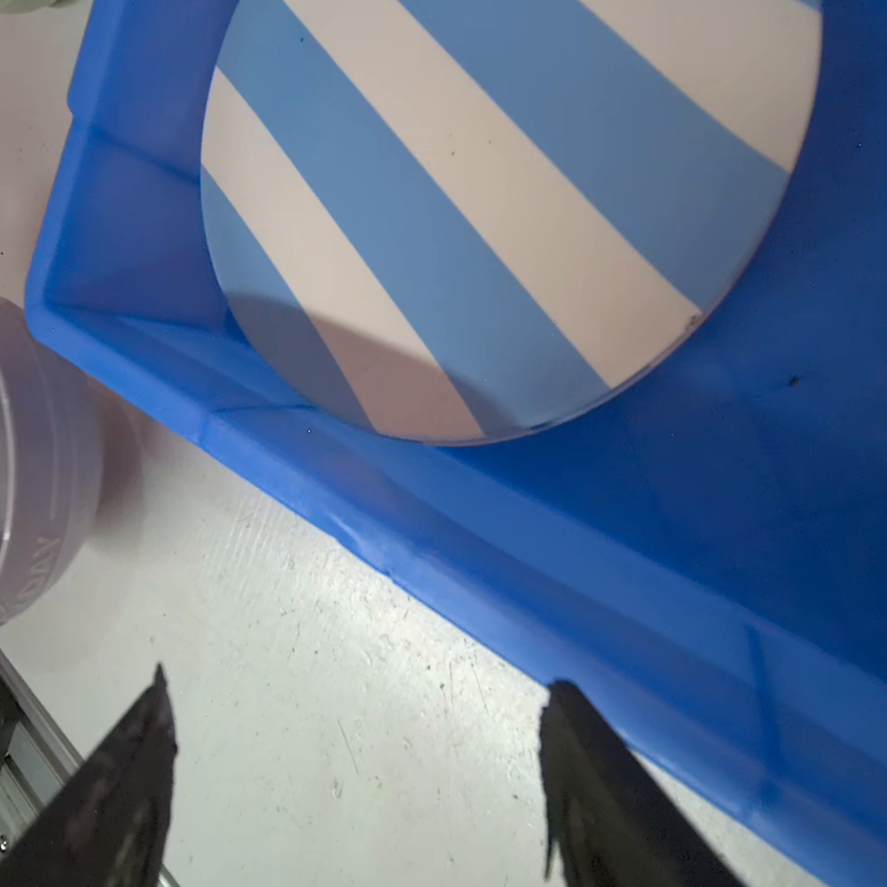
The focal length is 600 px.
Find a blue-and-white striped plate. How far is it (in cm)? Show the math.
Pixel: (519, 65)
Opposite edges: (203, 144), (801, 144)
Size in the image = 801 - 203 = 598 px
Physical size ≈ 19.9 cm
Distance = focal length × physical size / size in the image = 600 × 19.9 / 598 = 20.0 cm
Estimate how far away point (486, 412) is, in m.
0.183
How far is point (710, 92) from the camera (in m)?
0.160
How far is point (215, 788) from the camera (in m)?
0.289
